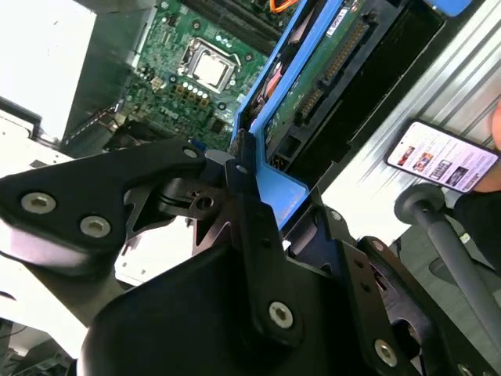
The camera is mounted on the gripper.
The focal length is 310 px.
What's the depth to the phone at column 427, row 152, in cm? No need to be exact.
approximately 46 cm
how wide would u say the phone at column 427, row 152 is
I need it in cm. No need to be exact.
approximately 8 cm
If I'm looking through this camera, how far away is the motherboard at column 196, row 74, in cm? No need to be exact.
approximately 41 cm
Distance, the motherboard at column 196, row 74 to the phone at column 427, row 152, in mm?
approximately 357 mm
